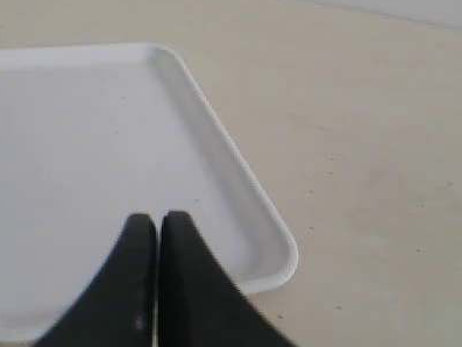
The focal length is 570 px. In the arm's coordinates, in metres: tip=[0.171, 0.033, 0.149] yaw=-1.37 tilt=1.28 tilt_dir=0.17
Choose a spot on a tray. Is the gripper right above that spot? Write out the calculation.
Tray: at (85, 148)
Where the gripper would land: below the image
Gap right in the image ≈ -0.033 m
Gap up in the image ≈ 0.230 m
Image right, in the arm's axes = (cos(yaw), sin(yaw)) = (cos(-1.37), sin(-1.37)) = (0.199, -0.980)
Image up, in the arm's axes = (-sin(yaw), cos(yaw)) = (0.980, 0.199)
Move = gap right · image right + gap up · image up = -0.033 · (0.199, -0.980) + 0.230 · (0.980, 0.199) = (0.219, 0.078) m
Goal = tip + move = (0.171, 0.033) + (0.219, 0.078) = (0.390, 0.111) m
Length of the move = √(0.219² + 0.078²) = 0.232 m
Lined up (within 0.02 m)? 0.232 ≥ 0.02, so no
